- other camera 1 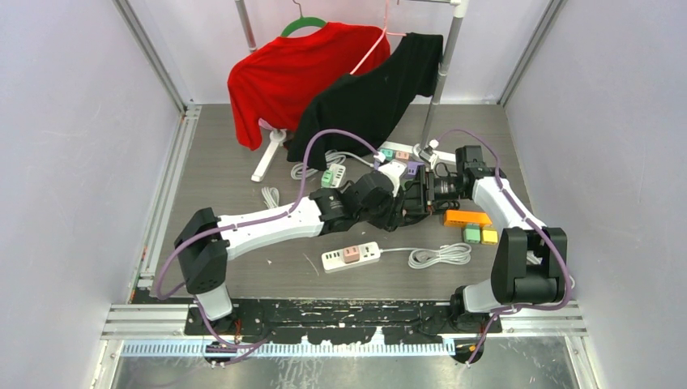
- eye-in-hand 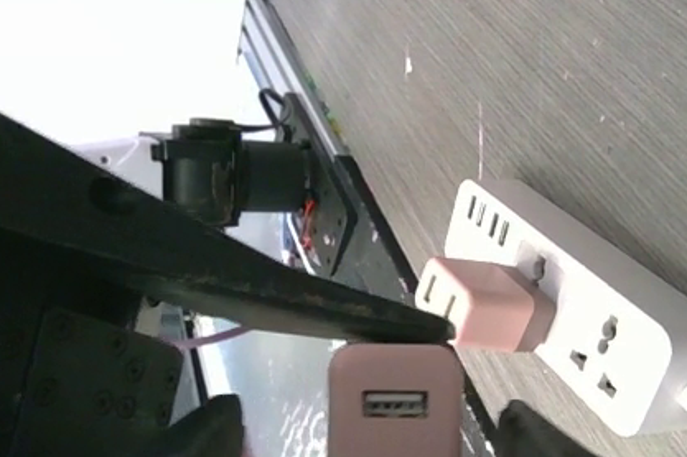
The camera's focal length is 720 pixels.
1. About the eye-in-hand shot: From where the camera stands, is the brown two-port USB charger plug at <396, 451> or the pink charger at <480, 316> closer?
The brown two-port USB charger plug is closer.
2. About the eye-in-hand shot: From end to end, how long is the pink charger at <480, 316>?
It comes to about 5.9cm.
